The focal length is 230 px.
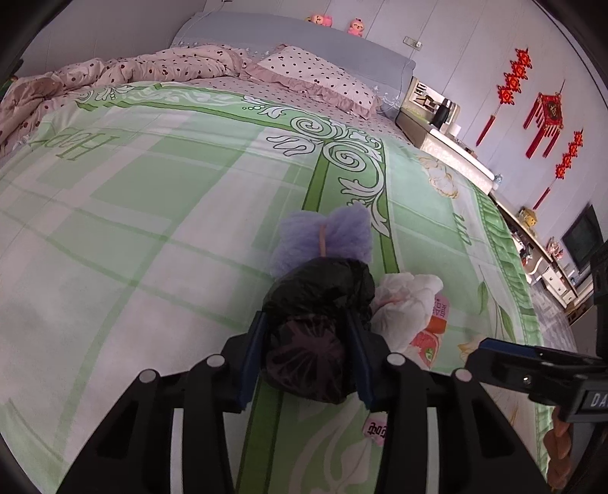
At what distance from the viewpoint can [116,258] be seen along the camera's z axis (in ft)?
0.41

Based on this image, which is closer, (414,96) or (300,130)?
(300,130)

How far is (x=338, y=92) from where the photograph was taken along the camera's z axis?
1.03 metres

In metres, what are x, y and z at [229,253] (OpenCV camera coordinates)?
(-0.054, -0.004, 0.164)

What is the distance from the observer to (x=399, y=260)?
0.21 m

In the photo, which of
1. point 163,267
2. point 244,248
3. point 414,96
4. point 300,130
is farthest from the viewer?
point 414,96

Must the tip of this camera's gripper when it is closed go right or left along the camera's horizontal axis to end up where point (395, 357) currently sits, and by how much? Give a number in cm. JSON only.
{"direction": "right", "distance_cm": 3.5}

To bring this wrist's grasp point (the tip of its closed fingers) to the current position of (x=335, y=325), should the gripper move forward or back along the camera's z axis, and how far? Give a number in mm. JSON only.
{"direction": "back", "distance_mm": 23}

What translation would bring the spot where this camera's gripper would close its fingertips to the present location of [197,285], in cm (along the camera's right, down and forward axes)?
(-6.8, -1.8, 0.8)

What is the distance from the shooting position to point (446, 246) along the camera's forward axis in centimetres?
25.7

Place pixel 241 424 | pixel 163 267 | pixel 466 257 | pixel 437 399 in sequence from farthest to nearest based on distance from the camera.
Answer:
1. pixel 466 257
2. pixel 163 267
3. pixel 241 424
4. pixel 437 399

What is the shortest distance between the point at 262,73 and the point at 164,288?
138.2 centimetres

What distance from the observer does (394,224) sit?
0.25 metres

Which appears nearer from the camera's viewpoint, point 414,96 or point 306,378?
point 306,378

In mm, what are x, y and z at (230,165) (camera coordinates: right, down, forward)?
(-82, -105, 238)

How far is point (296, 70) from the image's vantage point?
40.17 inches

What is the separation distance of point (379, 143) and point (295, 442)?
0.42 meters

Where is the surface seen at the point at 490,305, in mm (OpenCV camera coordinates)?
(220, 54, 207)

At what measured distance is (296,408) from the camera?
10.9 cm

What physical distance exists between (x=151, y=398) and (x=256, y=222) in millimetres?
160

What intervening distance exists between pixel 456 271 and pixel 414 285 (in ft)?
0.39

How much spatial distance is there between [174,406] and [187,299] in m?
0.08

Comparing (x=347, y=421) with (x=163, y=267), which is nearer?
(x=347, y=421)

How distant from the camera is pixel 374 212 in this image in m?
0.26

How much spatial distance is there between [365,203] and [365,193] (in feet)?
0.07

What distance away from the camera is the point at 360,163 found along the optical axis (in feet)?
1.01

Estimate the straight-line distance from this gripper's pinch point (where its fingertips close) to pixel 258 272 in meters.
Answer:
0.05
